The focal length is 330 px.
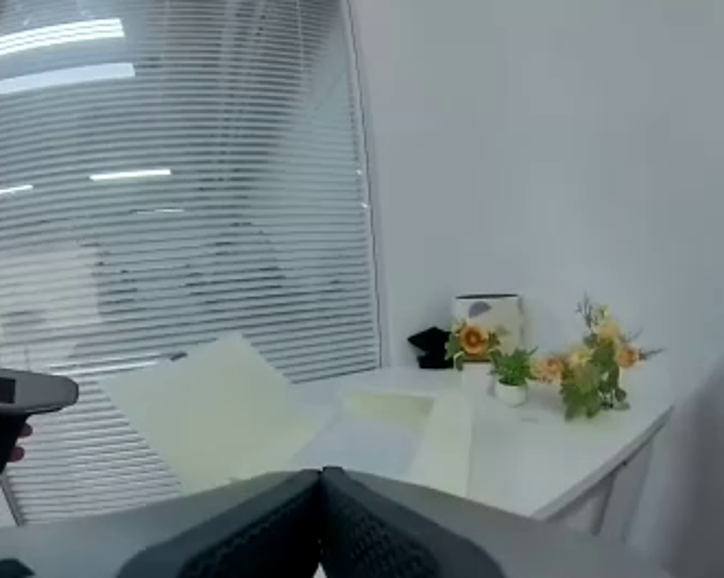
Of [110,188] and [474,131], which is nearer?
[110,188]

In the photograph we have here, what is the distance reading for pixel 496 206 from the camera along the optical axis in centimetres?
83.6

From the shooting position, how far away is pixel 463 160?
896mm

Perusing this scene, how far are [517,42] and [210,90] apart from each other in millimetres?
777

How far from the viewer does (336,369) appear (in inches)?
34.53

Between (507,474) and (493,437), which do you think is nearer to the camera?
(507,474)

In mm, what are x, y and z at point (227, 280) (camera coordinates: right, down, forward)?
(-324, -23, 755)

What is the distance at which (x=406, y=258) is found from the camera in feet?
3.01

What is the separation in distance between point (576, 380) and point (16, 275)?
114.4 cm

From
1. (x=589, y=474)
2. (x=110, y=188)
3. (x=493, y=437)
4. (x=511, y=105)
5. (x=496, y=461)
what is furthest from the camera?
(x=511, y=105)

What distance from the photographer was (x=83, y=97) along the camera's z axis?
1.899 ft

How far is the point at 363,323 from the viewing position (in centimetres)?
91.4

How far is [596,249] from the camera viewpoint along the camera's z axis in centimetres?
62.7

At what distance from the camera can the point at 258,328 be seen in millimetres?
788

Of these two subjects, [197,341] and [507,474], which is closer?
[507,474]

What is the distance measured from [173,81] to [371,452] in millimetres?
938

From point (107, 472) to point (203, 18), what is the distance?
122.5cm

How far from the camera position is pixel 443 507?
0.08m

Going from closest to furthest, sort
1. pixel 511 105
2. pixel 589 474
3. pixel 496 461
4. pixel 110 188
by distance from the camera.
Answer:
pixel 589 474 < pixel 496 461 < pixel 110 188 < pixel 511 105

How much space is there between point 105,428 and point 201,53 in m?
0.99

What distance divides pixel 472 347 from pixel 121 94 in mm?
998

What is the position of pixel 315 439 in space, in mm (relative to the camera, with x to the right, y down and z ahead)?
(-71, 238, 486)

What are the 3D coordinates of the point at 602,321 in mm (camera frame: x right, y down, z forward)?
(402, 50, 492)
